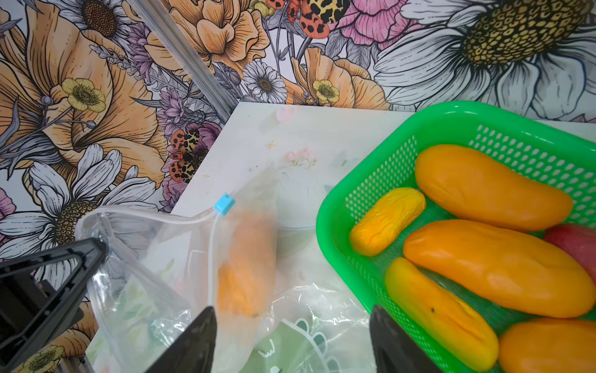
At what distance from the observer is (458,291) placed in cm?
26.3

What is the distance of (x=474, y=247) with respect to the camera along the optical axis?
22.8 cm

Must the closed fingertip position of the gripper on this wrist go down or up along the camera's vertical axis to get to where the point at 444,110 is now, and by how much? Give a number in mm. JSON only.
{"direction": "up", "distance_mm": 158}

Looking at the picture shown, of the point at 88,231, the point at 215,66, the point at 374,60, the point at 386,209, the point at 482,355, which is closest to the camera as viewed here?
the point at 88,231

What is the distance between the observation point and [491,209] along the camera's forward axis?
0.813 ft

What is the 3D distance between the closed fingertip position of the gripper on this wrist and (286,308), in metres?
0.269

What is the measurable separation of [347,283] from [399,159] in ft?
0.616

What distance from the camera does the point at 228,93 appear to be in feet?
2.064

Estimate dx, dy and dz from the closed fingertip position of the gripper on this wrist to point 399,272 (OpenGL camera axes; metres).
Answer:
(0.131, -0.038, -0.162)

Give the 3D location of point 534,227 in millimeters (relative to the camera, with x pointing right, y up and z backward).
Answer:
(271, -34, -233)

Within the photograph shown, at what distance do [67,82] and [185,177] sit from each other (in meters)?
0.281

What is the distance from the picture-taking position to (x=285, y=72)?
1.565ft

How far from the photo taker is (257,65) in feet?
1.625

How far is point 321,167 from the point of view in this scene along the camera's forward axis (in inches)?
16.70

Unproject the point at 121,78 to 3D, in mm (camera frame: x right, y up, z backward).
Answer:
(-365, 233, -446)

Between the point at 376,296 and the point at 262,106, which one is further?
the point at 262,106

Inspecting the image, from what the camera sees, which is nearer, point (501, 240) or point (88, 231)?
point (88, 231)

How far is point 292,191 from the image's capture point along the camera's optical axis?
42.5cm

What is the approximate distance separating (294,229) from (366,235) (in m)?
0.138

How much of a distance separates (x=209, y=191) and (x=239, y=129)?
0.598ft

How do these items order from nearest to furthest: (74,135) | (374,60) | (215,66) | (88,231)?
(88,231) → (374,60) → (74,135) → (215,66)

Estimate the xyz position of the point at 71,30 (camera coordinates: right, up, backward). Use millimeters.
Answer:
(-400, 278, -378)

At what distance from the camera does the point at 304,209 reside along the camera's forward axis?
0.397 metres

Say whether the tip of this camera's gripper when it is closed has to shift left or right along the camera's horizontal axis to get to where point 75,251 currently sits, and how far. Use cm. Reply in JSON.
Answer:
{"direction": "left", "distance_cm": 15.7}

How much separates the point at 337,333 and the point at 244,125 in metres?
0.500

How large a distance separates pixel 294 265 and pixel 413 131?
0.269 meters
